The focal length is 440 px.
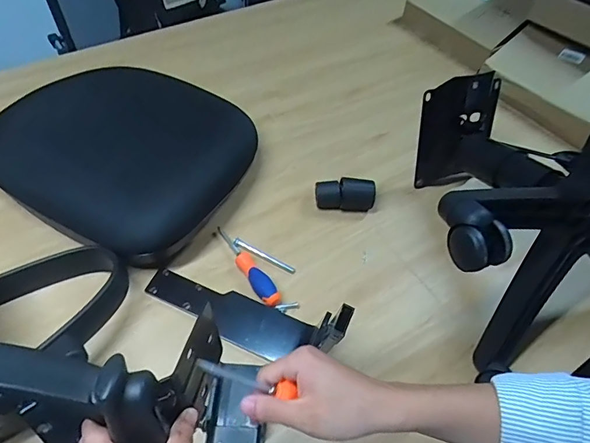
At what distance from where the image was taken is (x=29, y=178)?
79.5cm

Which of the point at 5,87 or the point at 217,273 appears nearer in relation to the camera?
the point at 217,273

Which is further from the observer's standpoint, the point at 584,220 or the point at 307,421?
the point at 584,220

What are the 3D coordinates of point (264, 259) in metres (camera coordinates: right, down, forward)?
(-0.054, 0.066, 0.779)

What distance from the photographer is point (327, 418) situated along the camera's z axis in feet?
1.182

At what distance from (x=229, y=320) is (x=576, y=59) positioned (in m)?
0.993

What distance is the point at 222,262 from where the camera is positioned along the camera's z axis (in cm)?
76.3

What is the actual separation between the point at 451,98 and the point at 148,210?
601 mm

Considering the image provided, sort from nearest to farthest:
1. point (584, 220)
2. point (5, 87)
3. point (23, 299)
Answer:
1. point (584, 220)
2. point (23, 299)
3. point (5, 87)

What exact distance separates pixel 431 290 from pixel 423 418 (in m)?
0.421

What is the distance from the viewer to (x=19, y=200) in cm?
78.5

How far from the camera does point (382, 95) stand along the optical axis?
3.758ft

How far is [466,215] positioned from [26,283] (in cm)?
67.5

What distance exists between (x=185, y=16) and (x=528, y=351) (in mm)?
1309

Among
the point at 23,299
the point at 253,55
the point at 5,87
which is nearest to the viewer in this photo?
the point at 23,299

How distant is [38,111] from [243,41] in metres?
0.677

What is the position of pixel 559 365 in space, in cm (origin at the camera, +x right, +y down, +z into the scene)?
(42.9, 23.3, 71.5)

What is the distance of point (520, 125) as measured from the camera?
107.7 centimetres

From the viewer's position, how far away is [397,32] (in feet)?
4.291

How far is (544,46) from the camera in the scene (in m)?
1.088

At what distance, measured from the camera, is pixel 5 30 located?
1881 mm

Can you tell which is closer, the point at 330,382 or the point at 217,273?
the point at 330,382

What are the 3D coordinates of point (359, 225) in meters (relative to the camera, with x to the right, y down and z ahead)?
(0.122, 0.007, 0.836)
